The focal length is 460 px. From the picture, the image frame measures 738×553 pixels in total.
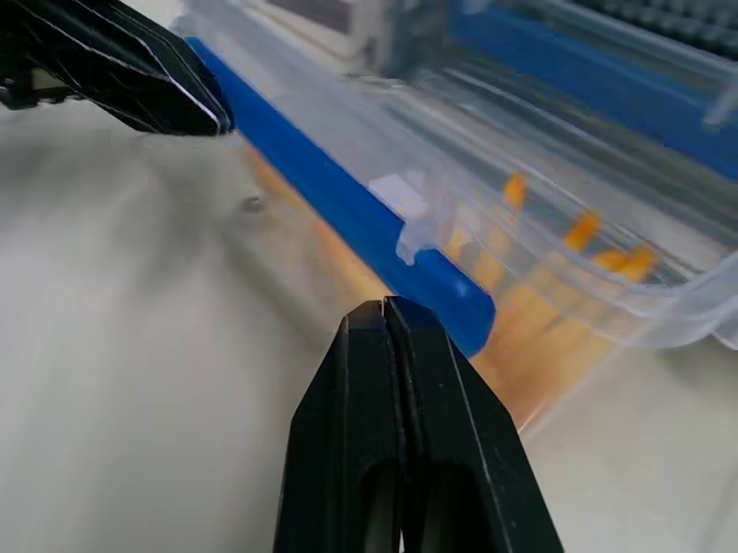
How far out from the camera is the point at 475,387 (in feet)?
0.22

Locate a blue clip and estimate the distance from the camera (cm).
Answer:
(333, 219), 11.6 cm

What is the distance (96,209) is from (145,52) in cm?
13.0

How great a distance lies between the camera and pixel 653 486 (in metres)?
0.14

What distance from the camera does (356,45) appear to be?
262 mm

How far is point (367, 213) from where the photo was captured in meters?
0.11

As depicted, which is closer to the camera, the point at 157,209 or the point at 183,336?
the point at 183,336

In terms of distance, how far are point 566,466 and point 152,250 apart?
18.4 cm

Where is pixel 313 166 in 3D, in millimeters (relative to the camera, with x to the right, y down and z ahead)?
(-13, -29, 119)

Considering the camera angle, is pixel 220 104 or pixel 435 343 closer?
pixel 435 343

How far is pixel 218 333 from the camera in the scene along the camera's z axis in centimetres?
17.5

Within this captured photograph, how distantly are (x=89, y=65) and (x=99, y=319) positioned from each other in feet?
0.32

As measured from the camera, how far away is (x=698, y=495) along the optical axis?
0.456 ft

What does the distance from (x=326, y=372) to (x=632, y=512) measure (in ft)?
0.40

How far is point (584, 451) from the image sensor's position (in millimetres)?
145

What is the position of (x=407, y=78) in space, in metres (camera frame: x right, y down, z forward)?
(0.027, -0.116, 0.268)

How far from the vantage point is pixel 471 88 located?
0.882ft

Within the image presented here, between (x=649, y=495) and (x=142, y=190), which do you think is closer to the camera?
(x=649, y=495)
